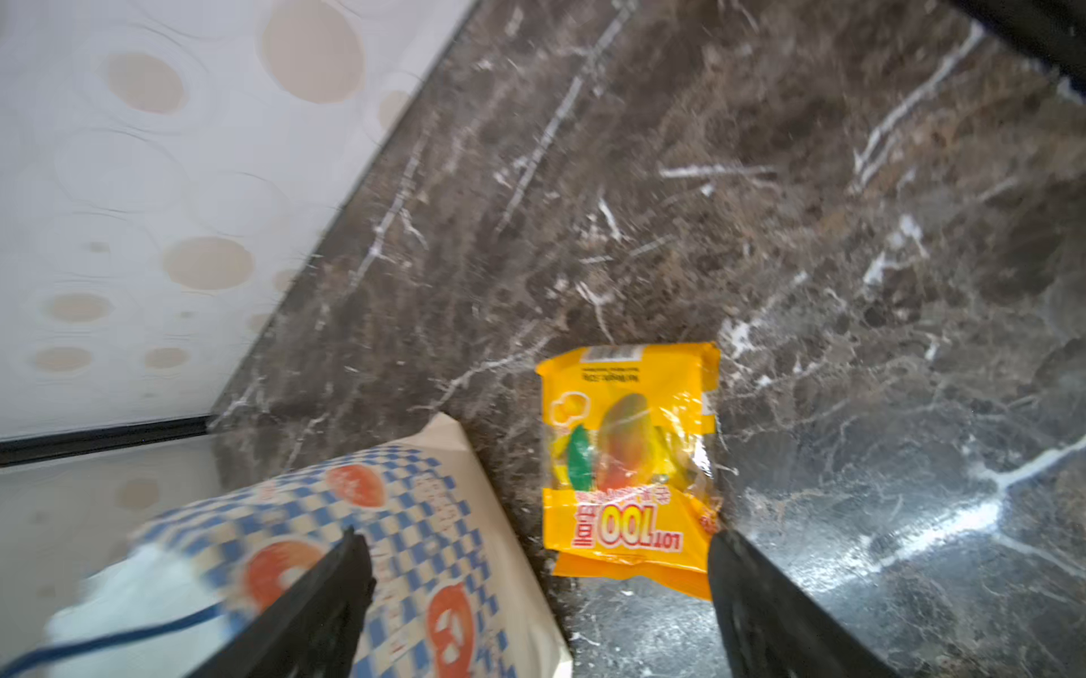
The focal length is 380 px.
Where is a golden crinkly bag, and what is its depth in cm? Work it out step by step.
Location: (631, 502)
Edge pixels: (628, 346), (628, 577)
Apparent size = 577 − 346 = 231 px
Actual size ≈ 15.5 cm
Distance from the camera = focal length × actual size / apparent size = 380 × 15.5 / 231 = 25.5 cm
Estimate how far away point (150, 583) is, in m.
0.181
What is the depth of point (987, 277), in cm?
22.4
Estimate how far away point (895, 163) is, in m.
0.245
